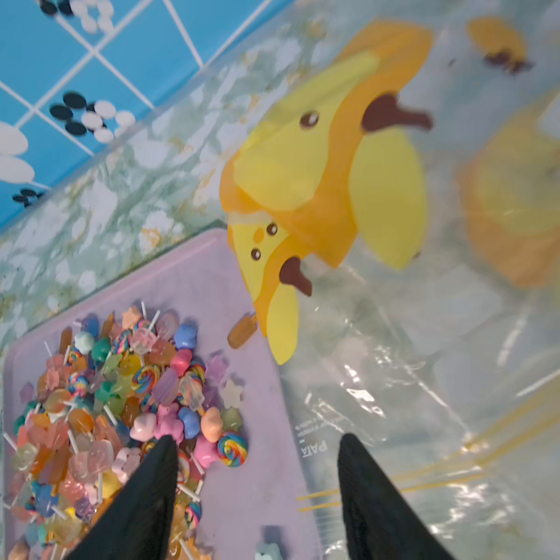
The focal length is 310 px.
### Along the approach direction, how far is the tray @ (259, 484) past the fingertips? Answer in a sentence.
Along where the gripper points, the separation between its tips and the tray @ (259, 484) is 3.2 inches.

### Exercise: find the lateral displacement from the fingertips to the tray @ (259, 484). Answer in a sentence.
I need to move sideways to line up with the tray @ (259, 484), and the move is 0.3 inches to the right.

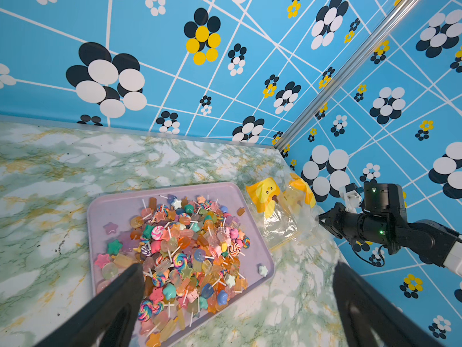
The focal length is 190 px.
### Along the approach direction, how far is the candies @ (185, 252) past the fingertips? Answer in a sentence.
Along where the gripper points, the separation between its tips and the candies @ (185, 252) is 8.0 inches.

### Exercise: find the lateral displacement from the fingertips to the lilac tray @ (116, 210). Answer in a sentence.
I need to move sideways to line up with the lilac tray @ (116, 210), and the move is 9.5 inches to the left.

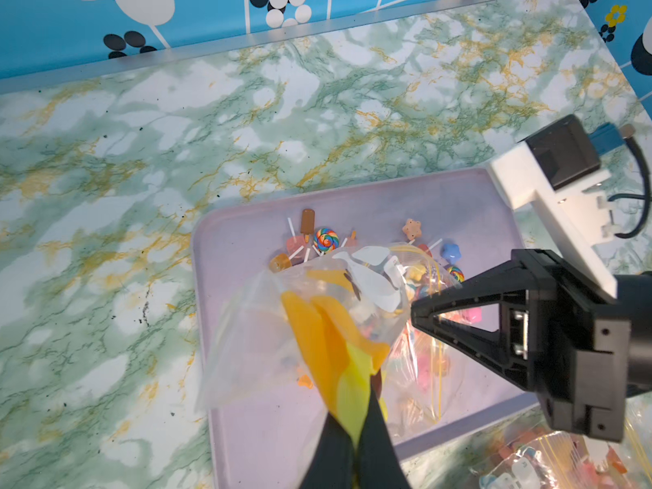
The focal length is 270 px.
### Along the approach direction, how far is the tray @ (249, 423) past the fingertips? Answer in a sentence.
Along where the gripper points, the separation between its tips and the tray @ (249, 423) is 3.7 inches.

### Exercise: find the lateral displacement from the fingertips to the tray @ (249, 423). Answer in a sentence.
I need to move sideways to line up with the tray @ (249, 423), and the move is 3.8 inches to the left.

